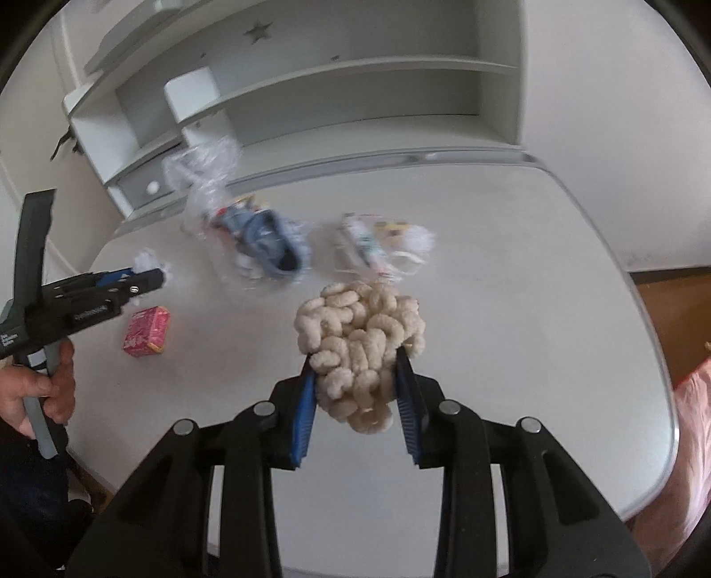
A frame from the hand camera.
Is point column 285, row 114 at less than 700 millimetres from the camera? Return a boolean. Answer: True
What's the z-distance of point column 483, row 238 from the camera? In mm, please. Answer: It's roughly 208 millimetres from the lens.
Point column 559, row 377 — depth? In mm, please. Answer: The depth is 130 millimetres.
